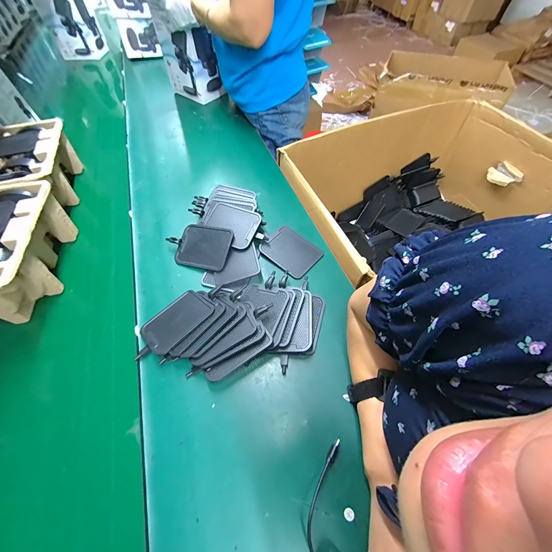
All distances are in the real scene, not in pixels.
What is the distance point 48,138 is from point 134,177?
6.48 inches

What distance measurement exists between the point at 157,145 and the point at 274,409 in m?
0.698

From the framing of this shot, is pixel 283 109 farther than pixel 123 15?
No

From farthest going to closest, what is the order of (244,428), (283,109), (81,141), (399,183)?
(81,141) > (399,183) > (283,109) > (244,428)

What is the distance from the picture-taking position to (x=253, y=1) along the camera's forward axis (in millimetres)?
487

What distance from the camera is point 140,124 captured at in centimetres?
77.6

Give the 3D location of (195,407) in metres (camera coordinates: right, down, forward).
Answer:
(-0.105, 0.172, 0.339)

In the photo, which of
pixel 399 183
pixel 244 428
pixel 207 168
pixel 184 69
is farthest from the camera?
pixel 399 183

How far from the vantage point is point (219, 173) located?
62.6cm

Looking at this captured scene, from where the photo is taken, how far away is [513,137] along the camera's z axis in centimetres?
67.8

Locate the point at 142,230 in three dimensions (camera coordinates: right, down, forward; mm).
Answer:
(-265, -90, 518)

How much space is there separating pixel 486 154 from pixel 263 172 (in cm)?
66.0

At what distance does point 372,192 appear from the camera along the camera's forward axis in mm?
868

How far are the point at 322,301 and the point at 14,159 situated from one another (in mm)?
654

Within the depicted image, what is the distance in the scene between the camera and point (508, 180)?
705mm

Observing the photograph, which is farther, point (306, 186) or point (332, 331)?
point (306, 186)

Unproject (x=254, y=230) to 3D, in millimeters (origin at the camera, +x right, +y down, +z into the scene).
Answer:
(-39, -83, 469)

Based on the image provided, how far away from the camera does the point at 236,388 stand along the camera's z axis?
1.168 ft

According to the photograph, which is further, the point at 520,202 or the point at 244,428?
the point at 520,202

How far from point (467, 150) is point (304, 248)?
694 mm

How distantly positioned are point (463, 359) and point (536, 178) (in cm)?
80.5

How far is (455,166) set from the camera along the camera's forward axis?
83.2 cm

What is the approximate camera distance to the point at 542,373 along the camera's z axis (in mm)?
123
